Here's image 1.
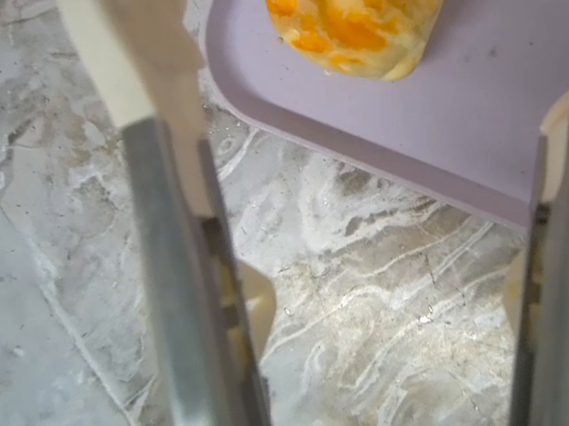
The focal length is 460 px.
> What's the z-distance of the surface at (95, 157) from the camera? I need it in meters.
I'd say 0.239 meters.
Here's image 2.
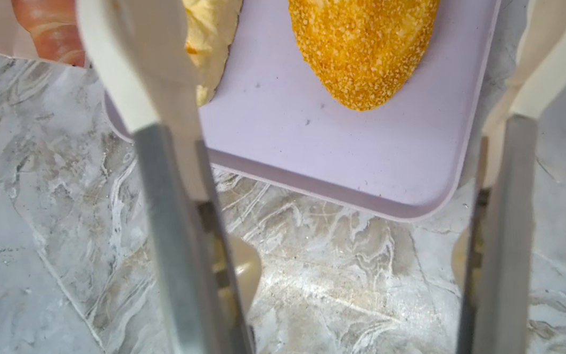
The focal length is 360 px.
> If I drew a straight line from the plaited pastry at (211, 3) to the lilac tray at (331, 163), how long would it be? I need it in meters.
I'd say 0.124 meters.
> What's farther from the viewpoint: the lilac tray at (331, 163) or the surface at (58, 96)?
The surface at (58, 96) sits farther back.
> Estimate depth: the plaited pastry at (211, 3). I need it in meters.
It's 0.235 meters away.
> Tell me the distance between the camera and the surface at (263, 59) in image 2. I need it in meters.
It's 0.262 meters away.
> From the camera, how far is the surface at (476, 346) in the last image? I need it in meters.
Looks like 0.059 meters.
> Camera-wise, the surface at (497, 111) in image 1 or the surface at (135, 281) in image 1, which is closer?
The surface at (497, 111) in image 1 is closest.
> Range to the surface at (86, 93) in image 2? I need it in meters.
About 0.328 meters from the camera.
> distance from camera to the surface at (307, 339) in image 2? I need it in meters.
Roughly 0.270 meters.
